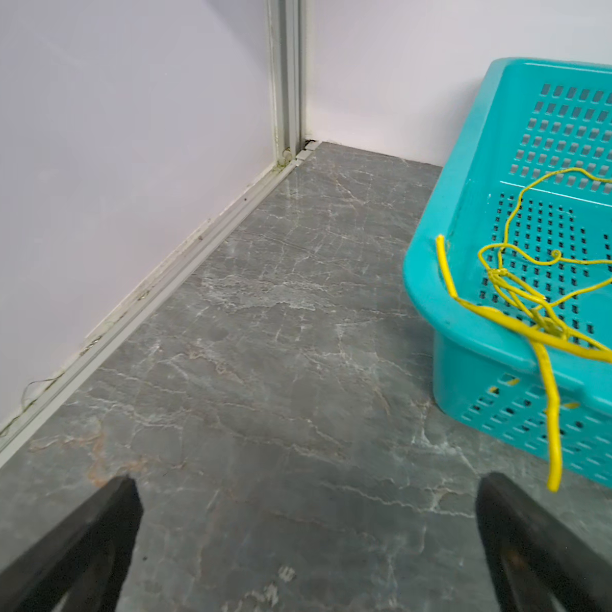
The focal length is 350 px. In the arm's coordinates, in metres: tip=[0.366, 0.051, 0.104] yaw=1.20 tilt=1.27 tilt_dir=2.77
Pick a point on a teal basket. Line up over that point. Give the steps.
Teal basket: at (428, 296)
Going straight down, the gripper lands at: (298, 574)
Gap right in the image ≈ 0.048 m
Gap up in the image ≈ 0.057 m
Image right, in the arm's axes = (cos(yaw), sin(yaw)) = (cos(1.20), sin(1.20)) = (0.362, 0.932)
Image up, in the arm's axes = (-sin(yaw), cos(yaw)) = (-0.932, 0.362)
Move = gap right · image right + gap up · image up = 0.048 · (0.362, 0.932) + 0.057 · (-0.932, 0.362) = (-0.036, 0.065) m
Target = tip + move = (0.366, 0.051) + (-0.036, 0.065) = (0.330, 0.116) m
Length of the move = √((-0.036)² + 0.065²) = 0.074 m
Lined up before the move (within 0.02 m)? 0.074 ≥ 0.02, so no
